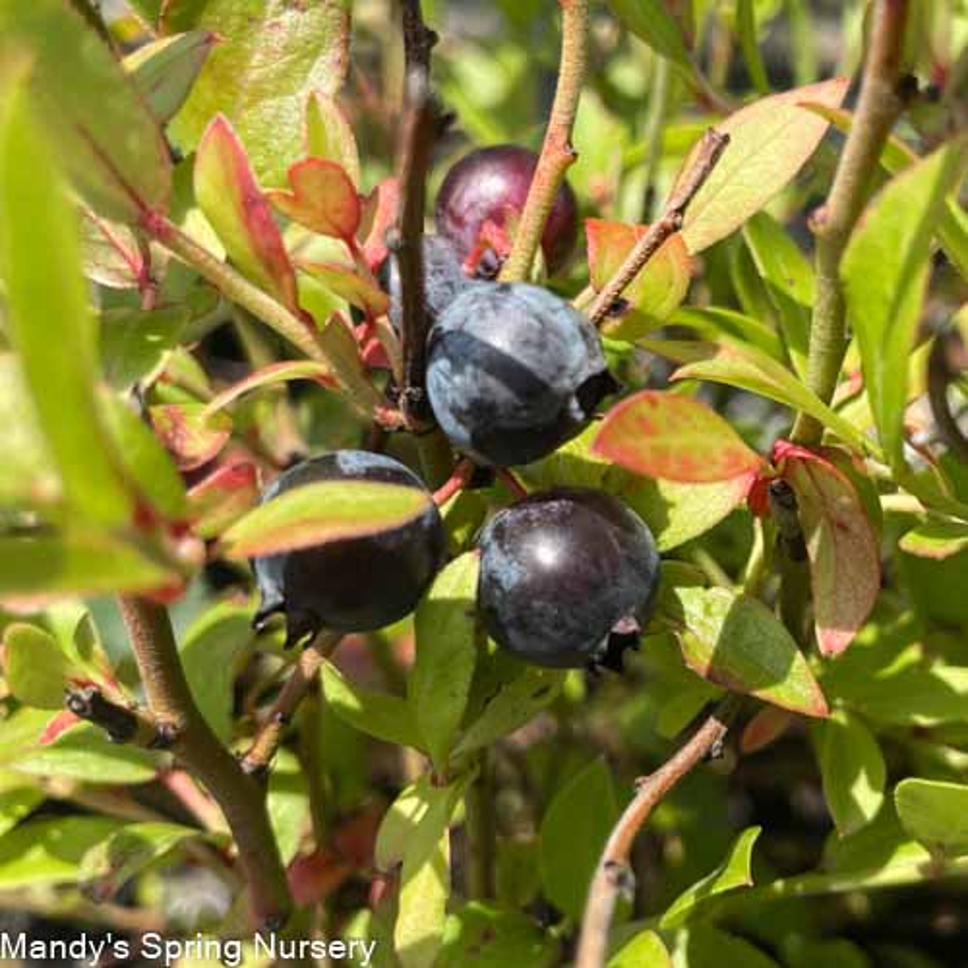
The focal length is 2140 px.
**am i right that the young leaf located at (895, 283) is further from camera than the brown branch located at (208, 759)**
no

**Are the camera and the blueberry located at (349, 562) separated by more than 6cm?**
yes

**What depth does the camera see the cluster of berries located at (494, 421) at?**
around 11.6cm

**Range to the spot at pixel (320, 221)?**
around 12.0cm

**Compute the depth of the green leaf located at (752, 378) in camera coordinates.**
around 11.7cm

